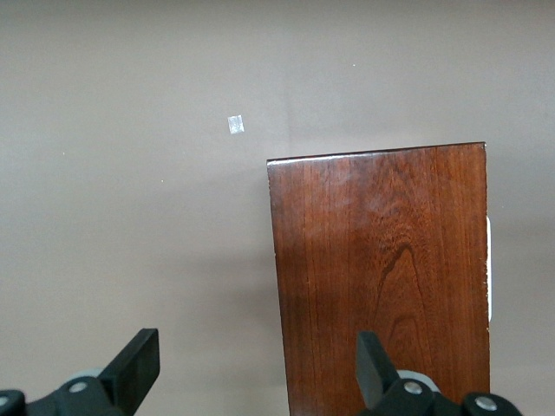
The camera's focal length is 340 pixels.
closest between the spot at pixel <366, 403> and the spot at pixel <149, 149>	spot at pixel <366, 403>
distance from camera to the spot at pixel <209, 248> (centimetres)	61.5
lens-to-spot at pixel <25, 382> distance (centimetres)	64.6
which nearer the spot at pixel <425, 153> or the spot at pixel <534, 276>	spot at pixel <425, 153>
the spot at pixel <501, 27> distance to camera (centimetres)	57.0
